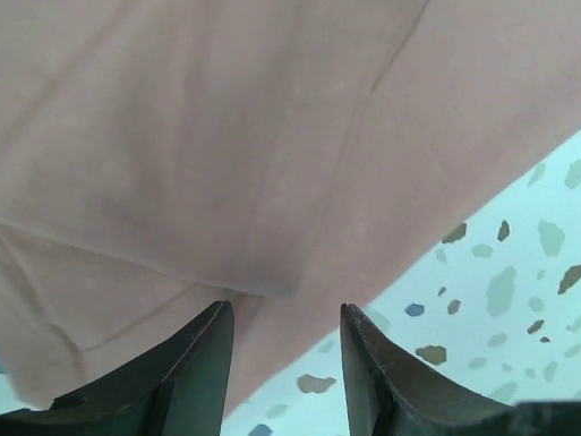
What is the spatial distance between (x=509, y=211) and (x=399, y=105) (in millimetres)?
76

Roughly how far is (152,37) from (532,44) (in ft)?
0.478

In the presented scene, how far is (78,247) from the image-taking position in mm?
173

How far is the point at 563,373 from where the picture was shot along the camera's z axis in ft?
0.795

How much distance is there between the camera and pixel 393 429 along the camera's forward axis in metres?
0.062

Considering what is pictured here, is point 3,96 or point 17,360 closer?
point 3,96

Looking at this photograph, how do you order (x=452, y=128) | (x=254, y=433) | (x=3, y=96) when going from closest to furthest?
(x=3, y=96), (x=452, y=128), (x=254, y=433)

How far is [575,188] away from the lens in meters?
0.202

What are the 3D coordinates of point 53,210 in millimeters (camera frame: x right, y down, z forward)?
(-88, -3, 167)

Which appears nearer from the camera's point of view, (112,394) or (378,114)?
(112,394)

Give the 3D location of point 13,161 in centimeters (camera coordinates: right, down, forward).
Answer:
(-9.8, -2.0, 15.9)

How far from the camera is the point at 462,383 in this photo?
0.761ft

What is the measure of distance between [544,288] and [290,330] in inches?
5.22

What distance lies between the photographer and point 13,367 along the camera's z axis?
7.35 inches

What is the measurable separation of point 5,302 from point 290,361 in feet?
0.402

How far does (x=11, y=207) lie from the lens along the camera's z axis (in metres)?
0.164

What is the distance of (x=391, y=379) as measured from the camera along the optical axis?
3.18 inches

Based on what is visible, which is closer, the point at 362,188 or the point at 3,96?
the point at 3,96

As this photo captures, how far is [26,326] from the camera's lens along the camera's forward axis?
7.14 inches

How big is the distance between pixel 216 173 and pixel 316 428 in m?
0.145

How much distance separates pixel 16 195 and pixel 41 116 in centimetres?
3.1

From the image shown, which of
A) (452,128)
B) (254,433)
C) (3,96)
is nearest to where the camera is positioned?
(3,96)

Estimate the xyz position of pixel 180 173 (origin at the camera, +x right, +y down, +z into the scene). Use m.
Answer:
(-0.041, -0.016, 0.169)
